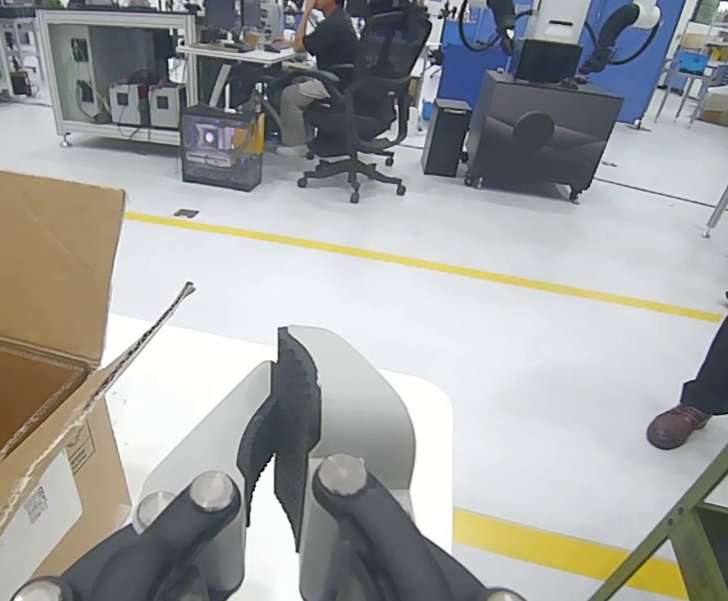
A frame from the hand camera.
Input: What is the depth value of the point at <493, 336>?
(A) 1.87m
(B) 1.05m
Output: (A) 1.87m
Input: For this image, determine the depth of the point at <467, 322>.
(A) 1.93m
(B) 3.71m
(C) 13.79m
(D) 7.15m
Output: (A) 1.93m
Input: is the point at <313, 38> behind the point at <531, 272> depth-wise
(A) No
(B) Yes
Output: (B) Yes
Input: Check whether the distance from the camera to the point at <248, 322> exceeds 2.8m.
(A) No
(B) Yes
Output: (A) No
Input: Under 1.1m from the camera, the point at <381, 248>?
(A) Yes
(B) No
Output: (B) No
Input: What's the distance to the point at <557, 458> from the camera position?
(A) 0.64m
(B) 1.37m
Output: (B) 1.37m
